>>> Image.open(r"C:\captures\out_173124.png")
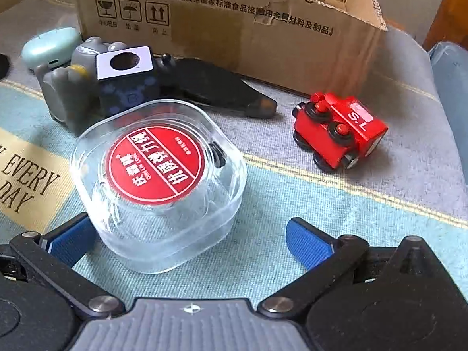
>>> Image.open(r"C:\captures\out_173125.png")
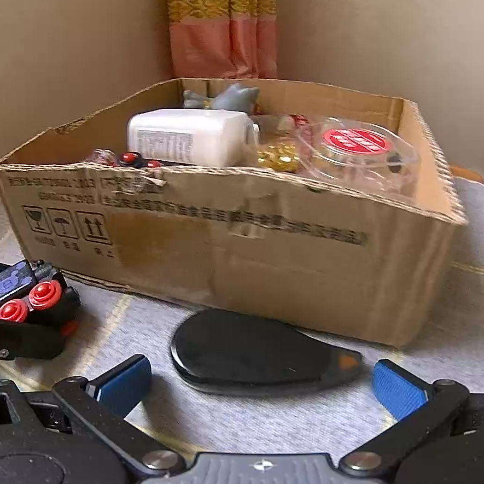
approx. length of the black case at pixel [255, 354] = 9 cm
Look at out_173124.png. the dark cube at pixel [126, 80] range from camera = 16 cm
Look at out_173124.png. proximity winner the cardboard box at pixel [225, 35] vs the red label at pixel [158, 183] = The red label
